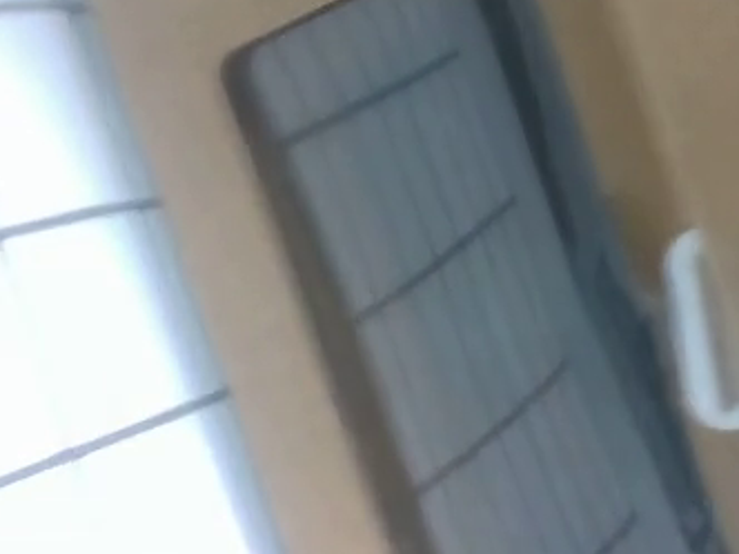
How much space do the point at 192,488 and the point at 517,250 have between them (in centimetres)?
9.5

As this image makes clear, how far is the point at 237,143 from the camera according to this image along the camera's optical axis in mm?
313

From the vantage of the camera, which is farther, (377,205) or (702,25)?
(377,205)

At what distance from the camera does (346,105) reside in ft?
0.970

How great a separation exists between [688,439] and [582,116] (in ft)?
0.222

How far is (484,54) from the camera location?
10.84 inches

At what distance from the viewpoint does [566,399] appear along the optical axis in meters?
0.276

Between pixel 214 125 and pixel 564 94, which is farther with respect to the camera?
pixel 214 125

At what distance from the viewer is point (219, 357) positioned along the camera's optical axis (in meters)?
0.325

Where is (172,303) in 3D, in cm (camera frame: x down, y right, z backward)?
(0.6, -4.6, -32.4)

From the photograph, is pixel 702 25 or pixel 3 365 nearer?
pixel 702 25

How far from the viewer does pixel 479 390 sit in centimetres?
28.8

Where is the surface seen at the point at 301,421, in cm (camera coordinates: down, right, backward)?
(3.4, -1.6, -31.4)

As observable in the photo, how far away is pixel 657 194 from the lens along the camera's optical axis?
0.258 metres

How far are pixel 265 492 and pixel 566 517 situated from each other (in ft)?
0.258

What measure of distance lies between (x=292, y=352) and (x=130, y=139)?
6.7cm

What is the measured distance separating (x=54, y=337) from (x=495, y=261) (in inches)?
3.80

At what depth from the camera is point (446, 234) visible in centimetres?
28.7

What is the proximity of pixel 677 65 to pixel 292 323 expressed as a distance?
0.111m

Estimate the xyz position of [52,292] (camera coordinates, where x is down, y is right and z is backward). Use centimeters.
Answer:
(0.3, -6.9, -30.0)

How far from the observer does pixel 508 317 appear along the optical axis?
0.281 m
